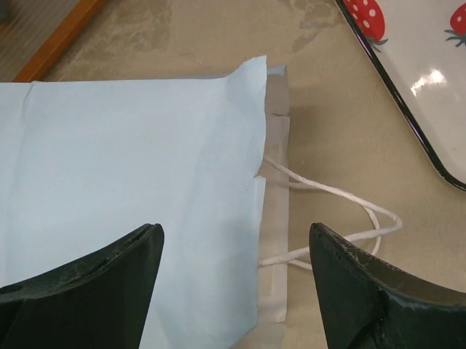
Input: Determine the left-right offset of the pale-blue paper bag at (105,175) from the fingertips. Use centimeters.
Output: My estimate is 10.4cm to the left.
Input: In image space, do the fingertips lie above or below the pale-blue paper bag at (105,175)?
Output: The fingertips appear below the pale-blue paper bag at (105,175) in the image.
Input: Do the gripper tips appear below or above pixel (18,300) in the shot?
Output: In the shot, the gripper tips are above pixel (18,300).
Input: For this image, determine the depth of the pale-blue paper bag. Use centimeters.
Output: About 23.9cm.
